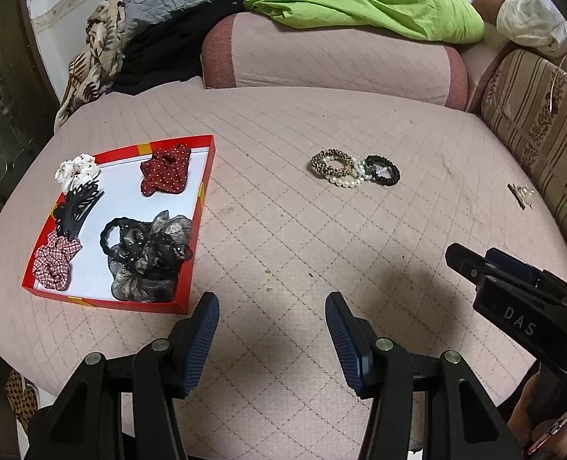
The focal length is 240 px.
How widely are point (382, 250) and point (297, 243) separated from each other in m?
0.096

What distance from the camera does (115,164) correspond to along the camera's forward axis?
34.2 cm

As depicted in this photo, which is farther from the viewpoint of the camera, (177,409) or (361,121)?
(361,121)

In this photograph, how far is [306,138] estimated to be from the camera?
37.9 cm

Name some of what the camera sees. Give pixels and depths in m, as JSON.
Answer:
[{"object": "red tray", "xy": [200, 208], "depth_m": 0.272}]

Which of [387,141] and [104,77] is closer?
[387,141]

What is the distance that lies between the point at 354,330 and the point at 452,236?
10.74 inches

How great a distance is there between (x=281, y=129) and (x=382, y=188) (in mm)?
199

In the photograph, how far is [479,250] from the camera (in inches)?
9.92

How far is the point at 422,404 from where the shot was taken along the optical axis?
0.152 metres

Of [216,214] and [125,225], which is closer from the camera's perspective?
[125,225]

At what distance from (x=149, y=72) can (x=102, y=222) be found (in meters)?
0.562

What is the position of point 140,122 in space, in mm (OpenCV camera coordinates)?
(-316, -243, 434)

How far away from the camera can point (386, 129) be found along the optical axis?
0.408 metres

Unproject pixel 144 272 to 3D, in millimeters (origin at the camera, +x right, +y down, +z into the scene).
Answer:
(-116, 35, 177)

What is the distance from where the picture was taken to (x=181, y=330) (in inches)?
3.43

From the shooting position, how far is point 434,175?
1.102ft

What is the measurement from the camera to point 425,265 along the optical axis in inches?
9.55
